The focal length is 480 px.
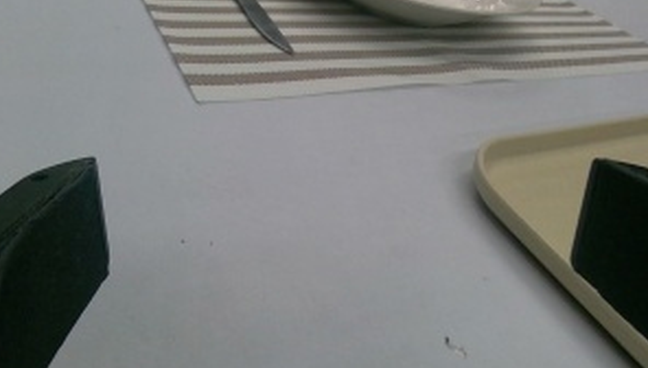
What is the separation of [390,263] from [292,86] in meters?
0.123

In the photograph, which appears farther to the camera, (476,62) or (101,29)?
(476,62)

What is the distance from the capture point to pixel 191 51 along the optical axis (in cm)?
26.4

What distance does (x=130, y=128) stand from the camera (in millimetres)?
204

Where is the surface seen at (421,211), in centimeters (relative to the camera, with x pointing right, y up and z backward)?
(4.1, -1.1, -20.5)

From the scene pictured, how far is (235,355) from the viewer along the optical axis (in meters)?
0.139

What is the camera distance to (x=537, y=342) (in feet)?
0.546

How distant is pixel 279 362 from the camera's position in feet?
0.460

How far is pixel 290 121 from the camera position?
0.769 feet

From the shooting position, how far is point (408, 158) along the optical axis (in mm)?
232

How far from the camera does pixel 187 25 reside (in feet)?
0.944

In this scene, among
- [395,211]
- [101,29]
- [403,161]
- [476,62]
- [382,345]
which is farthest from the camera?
[476,62]

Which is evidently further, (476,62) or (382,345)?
(476,62)

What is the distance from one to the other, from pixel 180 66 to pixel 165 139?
63 mm

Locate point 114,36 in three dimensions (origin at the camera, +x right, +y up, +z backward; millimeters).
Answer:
(-119, 84, -259)

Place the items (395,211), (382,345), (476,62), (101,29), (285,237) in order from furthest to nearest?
(476,62) > (101,29) > (395,211) > (285,237) > (382,345)

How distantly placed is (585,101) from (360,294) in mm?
254

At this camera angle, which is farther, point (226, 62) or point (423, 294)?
point (226, 62)

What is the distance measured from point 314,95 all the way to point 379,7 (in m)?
0.129

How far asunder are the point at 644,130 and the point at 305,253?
24.7 centimetres

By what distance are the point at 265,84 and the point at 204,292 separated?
0.445 ft

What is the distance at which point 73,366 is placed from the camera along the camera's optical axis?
0.125m

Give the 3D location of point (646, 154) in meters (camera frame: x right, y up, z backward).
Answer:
(0.185, 0.017, -0.286)
